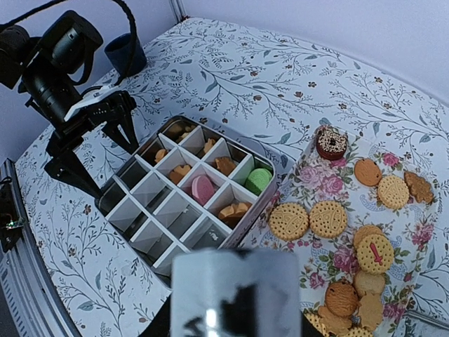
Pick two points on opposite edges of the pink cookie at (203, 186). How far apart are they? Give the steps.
Real size ~ 3.0 cm
Edges: (193, 197), (210, 180)
Apparent size = sqrt((210 - 193)**2 + (197 - 180)**2) = 24 px
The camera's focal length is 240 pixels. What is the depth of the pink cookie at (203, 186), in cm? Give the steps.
Depth = focal length * real size / apparent size = 240 * 3.0 / 24 = 30.0 cm
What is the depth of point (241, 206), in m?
0.268
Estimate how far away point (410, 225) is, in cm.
24.2
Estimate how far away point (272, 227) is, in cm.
27.4
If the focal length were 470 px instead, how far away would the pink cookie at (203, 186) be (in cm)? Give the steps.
Depth = focal length * real size / apparent size = 470 * 3.0 / 24 = 58.8 cm
